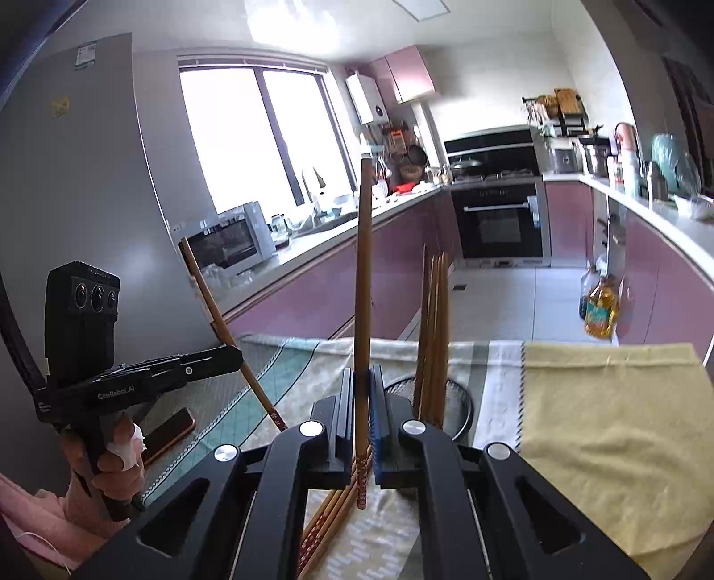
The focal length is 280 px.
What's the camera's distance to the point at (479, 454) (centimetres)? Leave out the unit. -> 6.9
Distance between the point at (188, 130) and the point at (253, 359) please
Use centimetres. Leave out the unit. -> 134.4
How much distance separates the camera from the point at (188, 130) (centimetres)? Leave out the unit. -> 101.1
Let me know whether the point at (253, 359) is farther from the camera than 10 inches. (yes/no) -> yes
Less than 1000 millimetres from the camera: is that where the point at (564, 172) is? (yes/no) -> no
